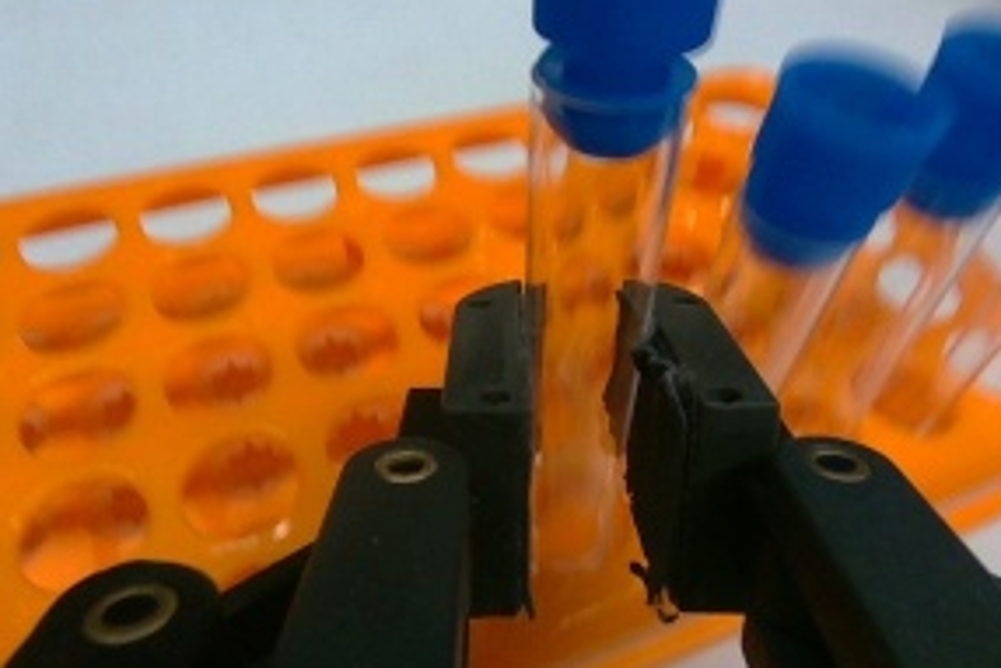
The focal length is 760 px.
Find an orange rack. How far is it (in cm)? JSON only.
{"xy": [85, 372], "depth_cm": 12.8}
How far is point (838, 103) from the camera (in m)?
0.074
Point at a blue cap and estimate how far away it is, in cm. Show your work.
Position in the image: (852, 127)
Opposite edges: (765, 255), (887, 63)
Size in the image = √((887 − 765)² + (255 − 63)²) = 227 px
Actual size ≈ 2.2 cm
Depth = focal length × actual size ÷ size in the image = 760 × 2.2 ÷ 227 = 7.4 cm
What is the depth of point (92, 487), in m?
0.114
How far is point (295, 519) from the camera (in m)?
0.114
